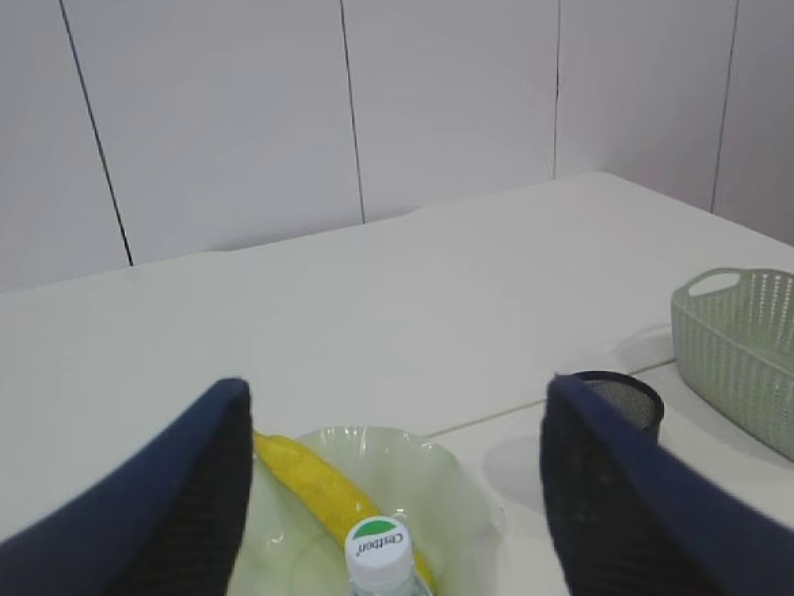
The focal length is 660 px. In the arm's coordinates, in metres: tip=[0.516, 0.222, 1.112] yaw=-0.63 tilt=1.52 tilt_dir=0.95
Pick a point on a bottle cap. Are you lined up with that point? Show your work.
Bottle cap: pixel (378, 547)
Spot straight below the gripper: below the picture
Error right in the picture ≈ -0.014 m
Error up in the picture ≈ 0.136 m
Picture right, in the arm's axes = (cos(yaw), sin(yaw)) = (cos(-0.63), sin(-0.63)) = (0.808, -0.589)
Picture up, in the arm's axes = (-sin(yaw), cos(yaw)) = (0.589, 0.808)
Move = error right * picture right + error up * picture up = -0.014 * (0.808, -0.589) + 0.136 * (0.589, 0.808) = (0.069, 0.118) m
Target = tip + move = (0.516, 0.222) + (0.069, 0.118) = (0.585, 0.340) m
Length of the move = sqrt(0.069^2 + 0.118^2) = 0.137 m
Lined up (within 0.02 m)? 0.137 >= 0.02, so no
